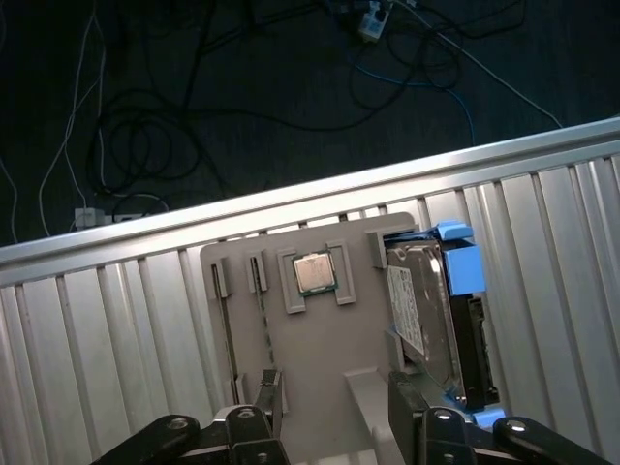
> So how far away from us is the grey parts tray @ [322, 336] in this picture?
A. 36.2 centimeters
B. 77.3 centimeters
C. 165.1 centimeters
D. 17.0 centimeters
A
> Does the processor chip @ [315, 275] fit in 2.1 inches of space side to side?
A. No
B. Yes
B
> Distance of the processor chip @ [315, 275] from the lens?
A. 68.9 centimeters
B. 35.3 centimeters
B
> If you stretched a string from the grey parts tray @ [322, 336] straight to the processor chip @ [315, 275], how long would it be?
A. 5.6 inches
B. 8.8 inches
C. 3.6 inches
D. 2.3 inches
D
